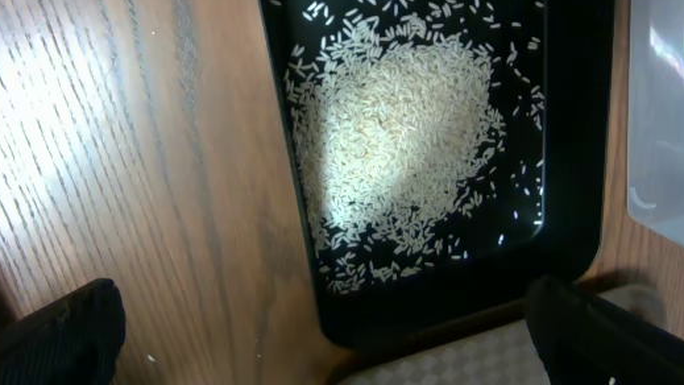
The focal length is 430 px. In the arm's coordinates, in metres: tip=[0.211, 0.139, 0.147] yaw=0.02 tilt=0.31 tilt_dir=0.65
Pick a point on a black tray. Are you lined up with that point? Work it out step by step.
Black tray: pixel (369, 317)
Where the gripper would land: (252, 133)
Gap right in the picture ≈ 0.071 m
Gap up in the picture ≈ -0.124 m
Picture right, in the arm's axes = (cos(yaw), sin(yaw)) = (cos(0.02), sin(0.02)) = (1.000, 0.020)
Picture up, in the arm's axes = (-sin(yaw), cos(yaw)) = (-0.020, 1.000)
Move = gap right × picture right + gap up × picture up = 0.071 × (1.000, 0.020) + (-0.124) × (-0.020, 1.000) = (0.073, -0.123) m
Target = tip + move = (0.211, 0.139) + (0.073, -0.123) = (0.284, 0.016) m
Distance to move = √(0.073² + (-0.123)²) = 0.143 m
Lined up (within 0.02 m)? 0.143 ≥ 0.02, so no
